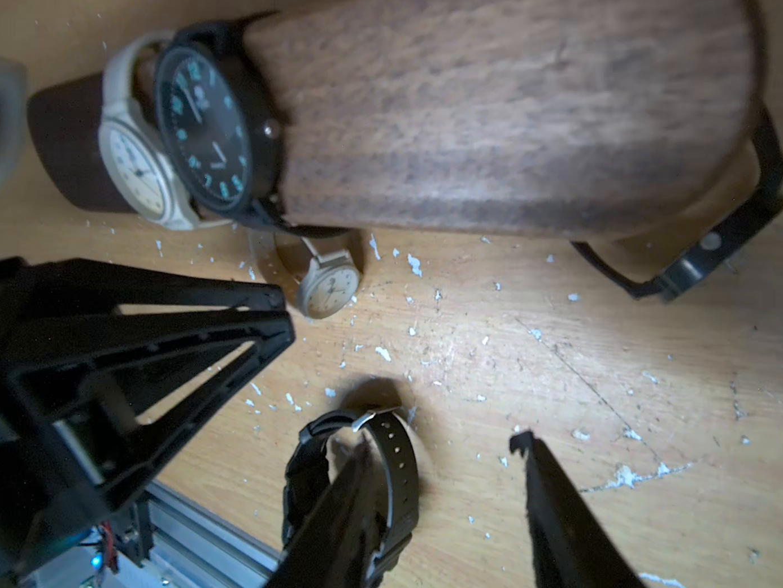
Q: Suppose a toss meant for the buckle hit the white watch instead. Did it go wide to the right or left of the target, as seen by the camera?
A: Left
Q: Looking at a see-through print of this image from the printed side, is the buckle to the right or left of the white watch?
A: Right
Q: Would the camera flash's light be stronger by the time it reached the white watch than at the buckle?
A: Yes
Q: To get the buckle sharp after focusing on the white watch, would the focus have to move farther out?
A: Yes
